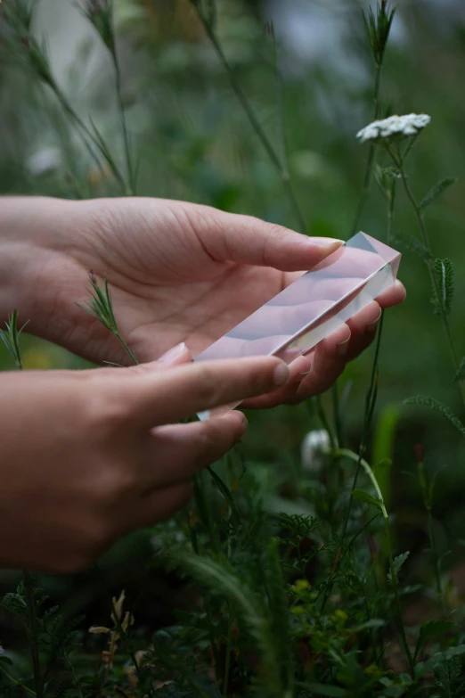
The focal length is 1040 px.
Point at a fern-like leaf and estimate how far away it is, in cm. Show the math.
Position in the image: (444, 285)
Opposite edges: (444, 258), (444, 312)
Span in the image = 312 - 258 = 54 px
Actual span: about 2.3 cm
Depth = focal length * actual span / span in the image = 1040 * 2.3 / 54 = 44.3 cm
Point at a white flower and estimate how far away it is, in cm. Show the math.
Position in the image: (394, 127)
Opposite edges: (357, 135), (430, 119)
Span in the image = sqrt((430 - 357)^2 + (135 - 119)^2) = 75 px
Actual span: about 3.2 cm
Depth = focal length * actual span / span in the image = 1040 * 3.2 / 75 = 44.4 cm
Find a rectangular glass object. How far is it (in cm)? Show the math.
Position in the image: (310, 306)
Opposite edges: (199, 414), (392, 249)
Span in the image = sqrt((392 - 199)^2 + (414 - 249)^2) = 254 px
Actual span: about 12.1 cm
Depth = focal length * actual span / span in the image = 1040 * 12.1 / 254 = 49.5 cm
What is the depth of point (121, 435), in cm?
38.1
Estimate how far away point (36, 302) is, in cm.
59.1
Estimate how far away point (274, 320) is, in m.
0.49
